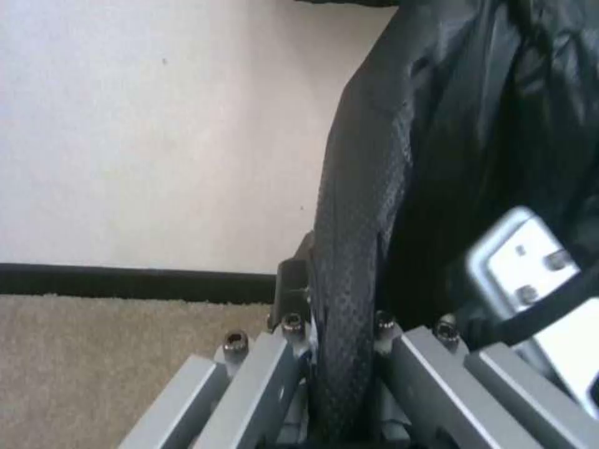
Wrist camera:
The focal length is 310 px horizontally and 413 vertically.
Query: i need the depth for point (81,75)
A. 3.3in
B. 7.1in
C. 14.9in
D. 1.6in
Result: C. 14.9in
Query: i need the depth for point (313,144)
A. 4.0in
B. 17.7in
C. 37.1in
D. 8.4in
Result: B. 17.7in
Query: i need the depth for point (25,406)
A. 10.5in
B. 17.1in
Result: B. 17.1in
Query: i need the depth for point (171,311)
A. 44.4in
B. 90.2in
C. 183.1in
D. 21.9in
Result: D. 21.9in
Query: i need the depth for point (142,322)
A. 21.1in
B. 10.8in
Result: A. 21.1in
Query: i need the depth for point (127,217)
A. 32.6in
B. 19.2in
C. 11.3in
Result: B. 19.2in
